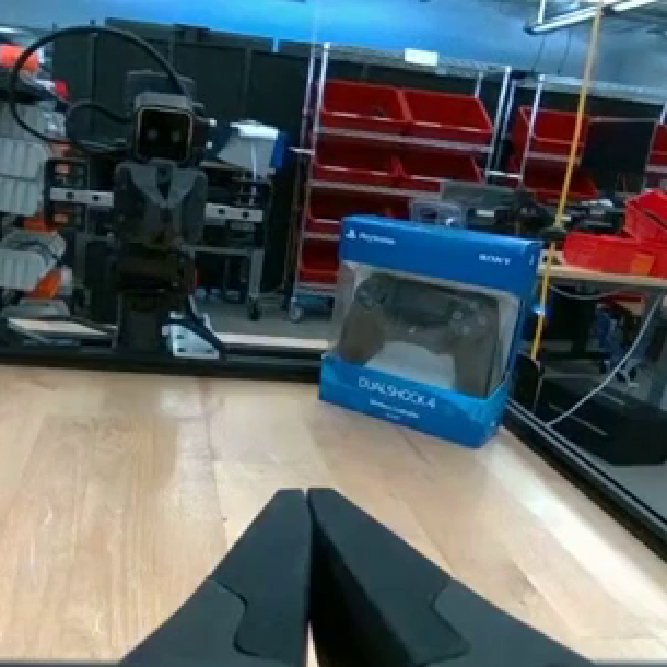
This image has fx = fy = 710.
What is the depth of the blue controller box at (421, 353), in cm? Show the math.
Physical span: about 17.9 cm
Edges: (410, 424), (443, 228)
Apparent span = sqrt((443 - 410)^2 + (424 - 228)^2) = 199 px
Depth = focal length * physical span / apparent span = 710 * 17.9 / 199 = 63.9 cm
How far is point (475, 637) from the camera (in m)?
0.06
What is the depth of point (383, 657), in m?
0.07
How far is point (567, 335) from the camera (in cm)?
355.0
